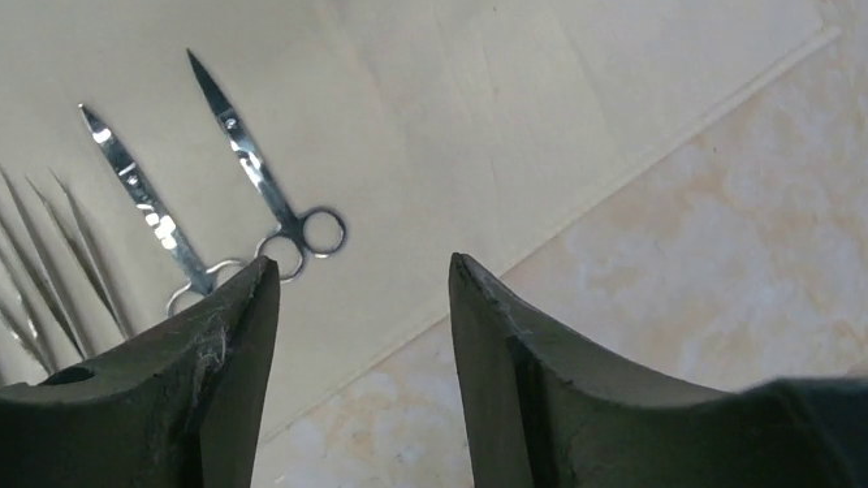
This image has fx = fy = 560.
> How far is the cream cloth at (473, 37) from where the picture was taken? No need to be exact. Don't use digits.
Three hundred thirty-nine millimetres
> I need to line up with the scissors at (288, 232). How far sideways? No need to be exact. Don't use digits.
Left forty-six millimetres
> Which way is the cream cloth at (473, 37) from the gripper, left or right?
Right
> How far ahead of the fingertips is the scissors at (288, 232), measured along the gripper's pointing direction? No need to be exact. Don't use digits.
One hundred three millimetres
